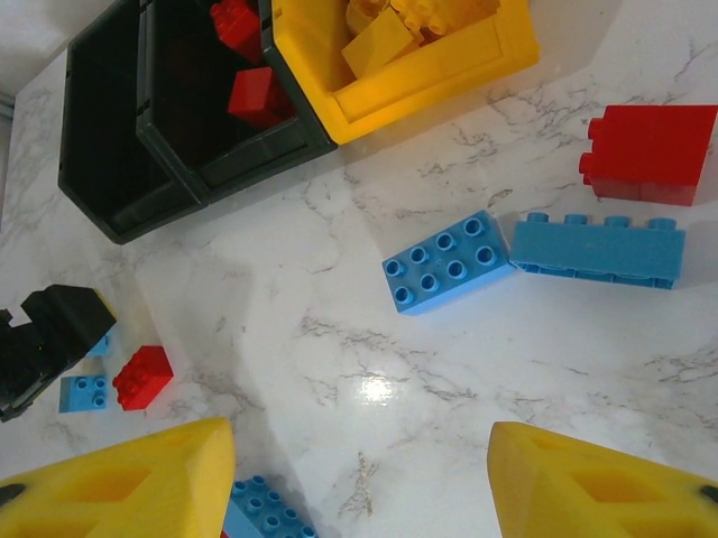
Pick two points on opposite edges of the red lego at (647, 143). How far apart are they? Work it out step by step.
Actual size ~ 3.9 cm
Endpoints: (641, 200), (652, 105)
Size in the image = sqrt((652 - 641)**2 + (200 - 105)**2) = 96 px
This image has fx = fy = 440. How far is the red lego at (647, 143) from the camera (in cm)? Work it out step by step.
Distance = focal length * actual size / size in the image = 440 * 3.9 / 96 = 17.9 cm
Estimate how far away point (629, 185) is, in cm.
18.4
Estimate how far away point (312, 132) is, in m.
0.267
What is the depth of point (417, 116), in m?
0.274
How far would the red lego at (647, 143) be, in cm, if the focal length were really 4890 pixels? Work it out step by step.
Distance = focal length * actual size / size in the image = 4890 * 3.9 / 96 = 198.7 cm
